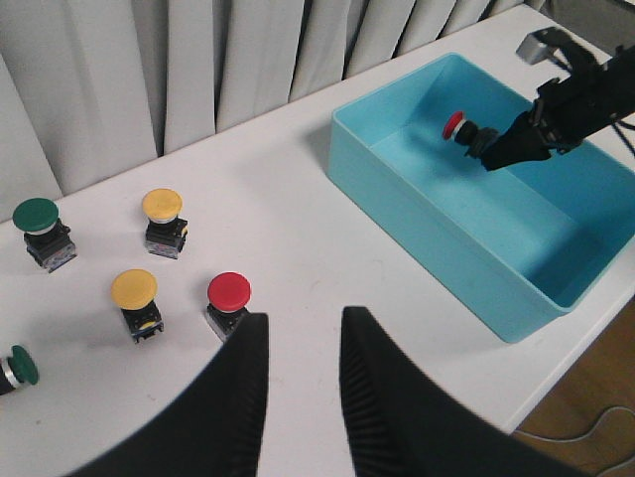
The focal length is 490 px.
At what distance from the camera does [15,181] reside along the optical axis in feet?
1.64

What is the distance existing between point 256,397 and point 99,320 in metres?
0.43

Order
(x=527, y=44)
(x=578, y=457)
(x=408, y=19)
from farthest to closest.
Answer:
(x=578, y=457) > (x=408, y=19) > (x=527, y=44)

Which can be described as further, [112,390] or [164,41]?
[164,41]

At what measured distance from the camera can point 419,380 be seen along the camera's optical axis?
0.09 meters

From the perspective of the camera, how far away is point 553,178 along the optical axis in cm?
65.3

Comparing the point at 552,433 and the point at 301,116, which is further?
the point at 552,433

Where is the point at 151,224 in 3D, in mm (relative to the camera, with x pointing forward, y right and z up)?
(506, -172, -8)

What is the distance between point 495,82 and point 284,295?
1.304 ft

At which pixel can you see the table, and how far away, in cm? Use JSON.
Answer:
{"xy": [298, 229], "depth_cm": 58.5}

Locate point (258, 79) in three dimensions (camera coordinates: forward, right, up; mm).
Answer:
(629, -76, 177)

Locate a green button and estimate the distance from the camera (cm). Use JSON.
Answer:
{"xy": [41, 227], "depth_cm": 45.3}

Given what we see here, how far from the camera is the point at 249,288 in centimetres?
44.4

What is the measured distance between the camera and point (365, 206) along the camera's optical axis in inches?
23.95

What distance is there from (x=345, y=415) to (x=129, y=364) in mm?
408

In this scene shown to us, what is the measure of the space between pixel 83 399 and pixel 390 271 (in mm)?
335

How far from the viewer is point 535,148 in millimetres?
518

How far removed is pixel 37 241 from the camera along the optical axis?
473 millimetres

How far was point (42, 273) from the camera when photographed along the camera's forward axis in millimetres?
501
